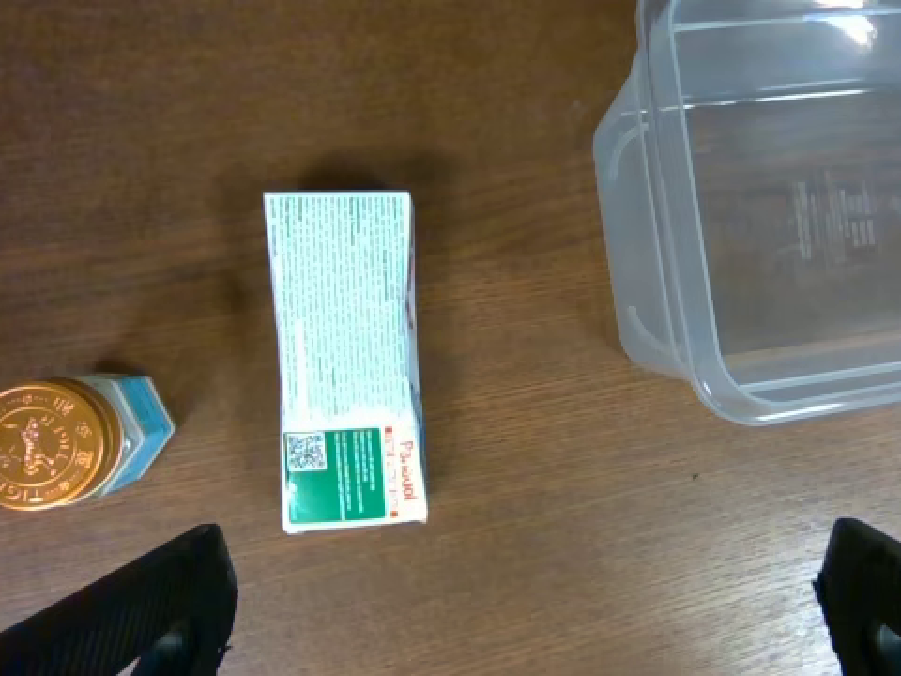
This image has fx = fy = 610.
What's the sideways correction so the jaws line up with the white-and-green carton at x=340, y=233? -> 0.067 m to the left
In this wrist-cam shot, is the small gold-capped jar at x=70, y=434 on the left or the right side of the fingers? -> left
Which way, and how far, should the hand shift sideways to be centered on the gold lid at x=36, y=447? -> 0.146 m to the left
Advance the TCP 0.034 m along its approach direction: would it remain short of the small gold-capped jar at x=70, y=434? -> yes
